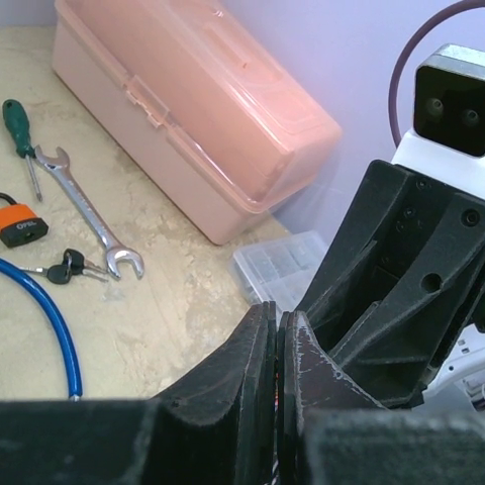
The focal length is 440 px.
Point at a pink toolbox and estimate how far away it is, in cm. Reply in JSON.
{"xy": [192, 102], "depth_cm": 57.5}
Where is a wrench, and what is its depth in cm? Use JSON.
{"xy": [86, 209], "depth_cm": 56.1}
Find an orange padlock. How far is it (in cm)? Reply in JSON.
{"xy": [16, 221], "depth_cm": 47.2}
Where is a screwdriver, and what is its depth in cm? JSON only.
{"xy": [18, 126], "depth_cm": 55.4}
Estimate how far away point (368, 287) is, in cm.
20.5
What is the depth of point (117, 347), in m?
0.483
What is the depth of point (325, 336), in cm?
19.4
